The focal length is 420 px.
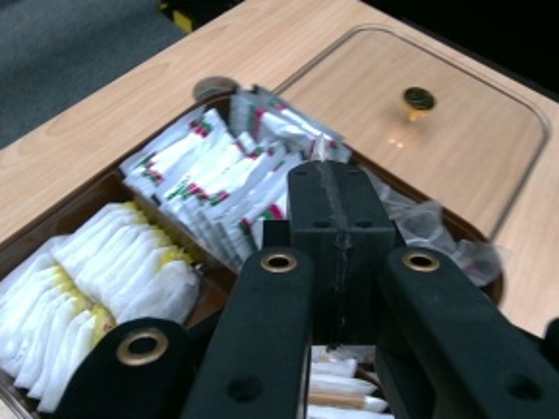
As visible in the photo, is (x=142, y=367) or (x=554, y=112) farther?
(x=554, y=112)

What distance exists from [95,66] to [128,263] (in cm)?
133.3

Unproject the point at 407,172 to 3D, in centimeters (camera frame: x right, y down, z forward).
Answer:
(11.9, -3.4, 38.5)

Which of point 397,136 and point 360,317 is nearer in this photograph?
point 360,317

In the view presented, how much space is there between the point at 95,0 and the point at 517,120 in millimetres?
1648

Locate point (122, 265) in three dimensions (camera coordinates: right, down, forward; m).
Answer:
(-0.100, 0.036, 0.270)

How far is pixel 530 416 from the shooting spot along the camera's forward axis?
0.151 feet

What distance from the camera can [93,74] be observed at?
137.1 centimetres

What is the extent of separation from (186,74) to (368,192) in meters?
0.372

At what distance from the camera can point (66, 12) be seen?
60.49 inches

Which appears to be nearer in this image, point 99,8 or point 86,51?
point 86,51

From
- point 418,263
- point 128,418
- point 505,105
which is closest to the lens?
point 128,418

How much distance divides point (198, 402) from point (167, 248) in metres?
0.247

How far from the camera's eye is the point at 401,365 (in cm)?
7.9

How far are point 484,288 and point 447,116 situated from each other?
0.225 metres

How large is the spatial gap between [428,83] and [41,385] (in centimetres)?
44.1

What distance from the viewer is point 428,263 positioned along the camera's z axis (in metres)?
0.080

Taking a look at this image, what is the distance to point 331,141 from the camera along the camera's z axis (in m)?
0.299

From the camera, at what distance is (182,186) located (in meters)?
0.290

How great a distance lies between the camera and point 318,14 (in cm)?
51.4

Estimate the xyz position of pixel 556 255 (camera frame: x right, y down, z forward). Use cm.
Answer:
(23.8, 4.0, 35.1)

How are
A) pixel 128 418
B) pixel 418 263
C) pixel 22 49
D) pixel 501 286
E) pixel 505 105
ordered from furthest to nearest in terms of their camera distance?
pixel 22 49 → pixel 505 105 → pixel 501 286 → pixel 418 263 → pixel 128 418

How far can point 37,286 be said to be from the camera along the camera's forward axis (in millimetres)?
258
